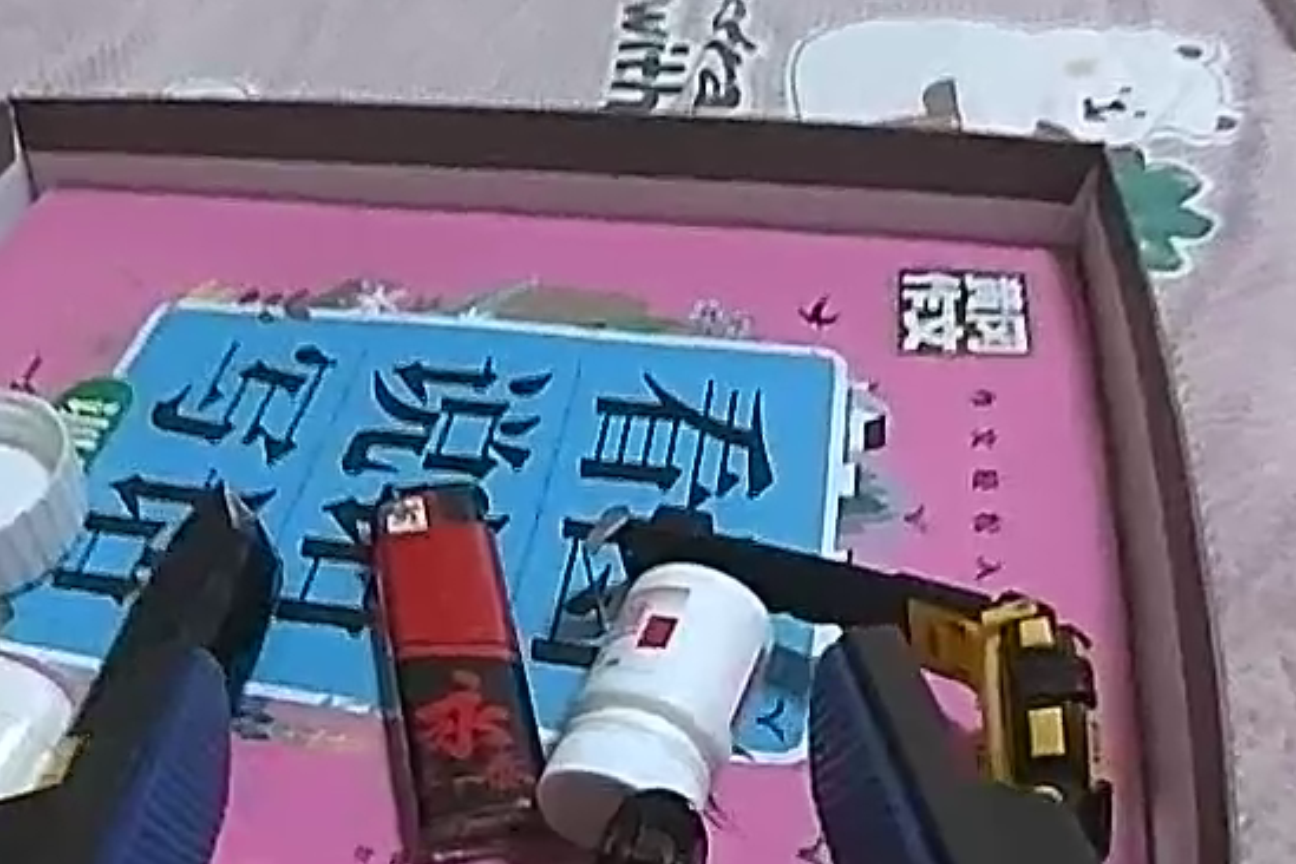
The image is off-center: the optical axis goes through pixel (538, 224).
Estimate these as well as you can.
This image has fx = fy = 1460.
Operator: Find the red lighter in the camera frame (x right, y down, z forward) and report its coordinates in inches.
Robot: (-0.6, 2.4, 9.9)
